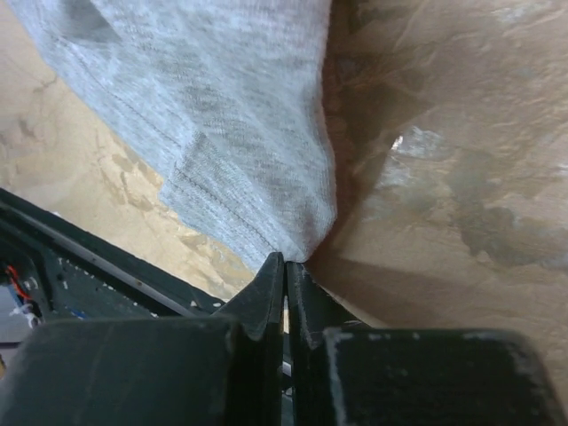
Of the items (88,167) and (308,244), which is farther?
(88,167)

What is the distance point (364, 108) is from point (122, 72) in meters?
0.121

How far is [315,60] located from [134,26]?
7.7 centimetres

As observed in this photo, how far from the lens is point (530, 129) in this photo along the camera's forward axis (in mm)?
87

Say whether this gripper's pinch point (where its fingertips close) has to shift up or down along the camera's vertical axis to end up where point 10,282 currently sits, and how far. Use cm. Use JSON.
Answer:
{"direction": "down", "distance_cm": 5.3}

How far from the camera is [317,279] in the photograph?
0.148 metres

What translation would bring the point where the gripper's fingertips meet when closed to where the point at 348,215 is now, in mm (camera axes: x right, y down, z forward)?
(22, -19, -23)

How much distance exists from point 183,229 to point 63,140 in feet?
0.381

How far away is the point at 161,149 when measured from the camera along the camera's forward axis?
0.169 m

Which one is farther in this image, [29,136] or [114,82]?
[29,136]

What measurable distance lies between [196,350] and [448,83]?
0.304 ft

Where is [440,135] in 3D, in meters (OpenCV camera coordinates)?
(0.043, -0.024, 0.099)

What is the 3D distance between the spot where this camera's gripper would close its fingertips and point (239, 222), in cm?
2.7

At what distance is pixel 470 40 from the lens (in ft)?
0.284

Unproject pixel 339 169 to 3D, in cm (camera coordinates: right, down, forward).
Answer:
(1.7, -1.7, 12.2)

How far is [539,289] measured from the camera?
0.100 meters

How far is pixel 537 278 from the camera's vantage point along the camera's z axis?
99 mm

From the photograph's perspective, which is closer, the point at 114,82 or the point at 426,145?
the point at 426,145

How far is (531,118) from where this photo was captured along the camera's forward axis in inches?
3.38

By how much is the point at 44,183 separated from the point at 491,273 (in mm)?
309

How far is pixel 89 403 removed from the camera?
29mm

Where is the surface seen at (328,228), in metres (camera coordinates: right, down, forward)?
(0.014, 0.004, 0.130)

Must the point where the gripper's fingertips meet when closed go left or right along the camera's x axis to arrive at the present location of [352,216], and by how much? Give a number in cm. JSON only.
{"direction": "right", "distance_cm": 2.4}

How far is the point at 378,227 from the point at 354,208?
0.011 m

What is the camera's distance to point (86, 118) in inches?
7.95

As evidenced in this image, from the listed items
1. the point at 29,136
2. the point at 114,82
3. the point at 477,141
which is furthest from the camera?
the point at 29,136

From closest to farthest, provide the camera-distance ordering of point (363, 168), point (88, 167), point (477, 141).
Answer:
point (477, 141)
point (363, 168)
point (88, 167)
